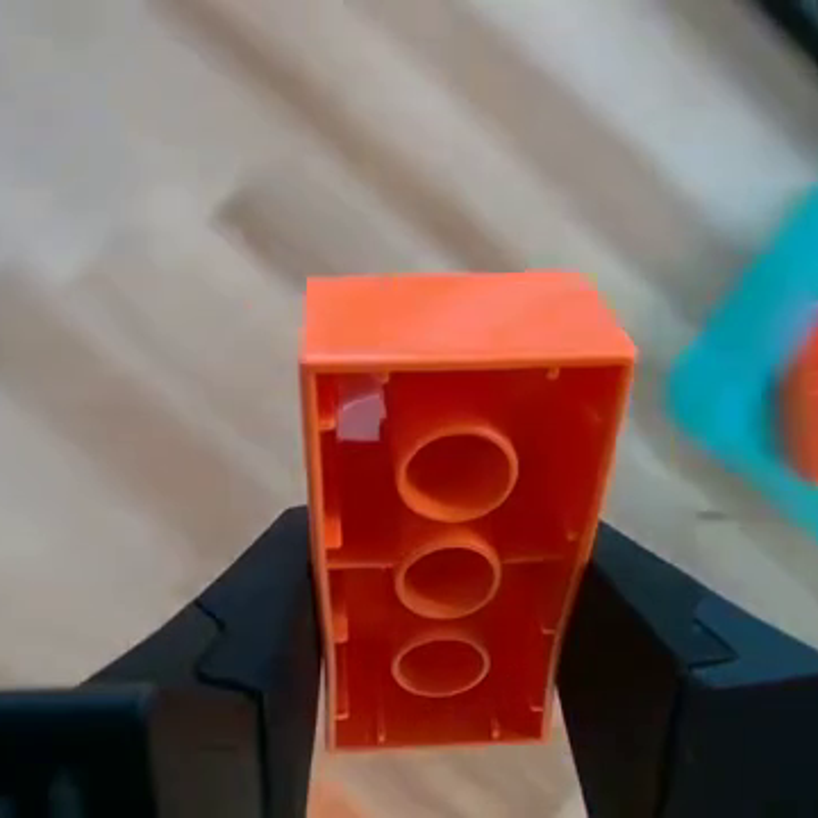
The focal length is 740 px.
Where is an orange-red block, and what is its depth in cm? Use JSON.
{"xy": [466, 366], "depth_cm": 7.0}
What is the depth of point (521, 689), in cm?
9.7
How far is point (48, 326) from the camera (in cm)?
25.2
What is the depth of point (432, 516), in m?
0.079
